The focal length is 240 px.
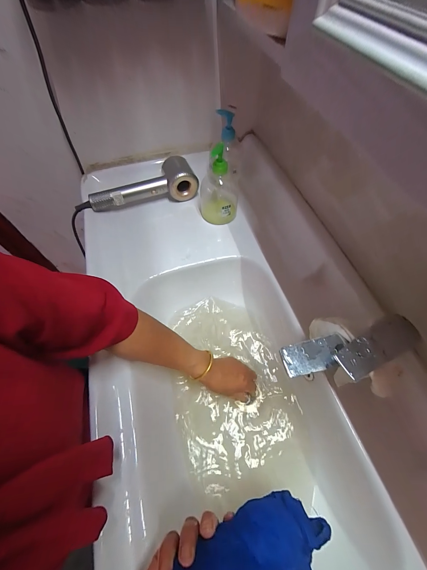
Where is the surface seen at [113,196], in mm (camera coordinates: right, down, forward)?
(-235, -207, 558)

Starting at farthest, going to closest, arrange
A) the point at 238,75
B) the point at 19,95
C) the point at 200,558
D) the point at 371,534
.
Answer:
the point at 238,75, the point at 19,95, the point at 371,534, the point at 200,558

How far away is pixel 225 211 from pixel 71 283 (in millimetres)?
356

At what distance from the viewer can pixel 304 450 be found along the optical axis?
16.81 inches

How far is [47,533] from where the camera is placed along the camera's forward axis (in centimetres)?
18.9

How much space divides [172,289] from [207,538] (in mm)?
391

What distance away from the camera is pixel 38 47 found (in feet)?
1.30

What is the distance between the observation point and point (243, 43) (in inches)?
18.80

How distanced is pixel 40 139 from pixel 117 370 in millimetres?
548

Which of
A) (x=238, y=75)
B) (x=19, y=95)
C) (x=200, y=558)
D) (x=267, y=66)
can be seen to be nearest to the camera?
(x=200, y=558)

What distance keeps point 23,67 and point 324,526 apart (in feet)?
2.68

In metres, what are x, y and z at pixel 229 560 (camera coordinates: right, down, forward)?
(0.015, 0.252, 0.219)

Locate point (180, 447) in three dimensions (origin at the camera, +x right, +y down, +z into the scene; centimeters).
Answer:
(-5.8, 28.5, 41.8)

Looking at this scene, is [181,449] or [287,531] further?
[181,449]

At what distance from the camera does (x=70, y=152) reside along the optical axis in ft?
1.86

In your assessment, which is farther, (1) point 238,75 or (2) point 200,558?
(1) point 238,75

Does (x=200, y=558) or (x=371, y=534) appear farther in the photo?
(x=371, y=534)

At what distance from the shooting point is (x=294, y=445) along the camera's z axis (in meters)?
0.44

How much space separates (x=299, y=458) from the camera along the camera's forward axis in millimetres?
424

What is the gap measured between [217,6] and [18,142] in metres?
0.49

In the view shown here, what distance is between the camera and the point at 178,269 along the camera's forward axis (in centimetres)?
51.5

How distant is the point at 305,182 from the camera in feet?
2.08

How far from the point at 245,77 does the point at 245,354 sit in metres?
0.67
